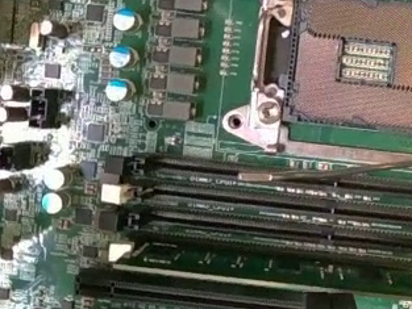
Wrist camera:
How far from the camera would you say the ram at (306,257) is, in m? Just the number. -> 0.197
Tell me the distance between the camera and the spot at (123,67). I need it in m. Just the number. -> 0.199
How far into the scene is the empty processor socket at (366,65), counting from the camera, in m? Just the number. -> 0.189
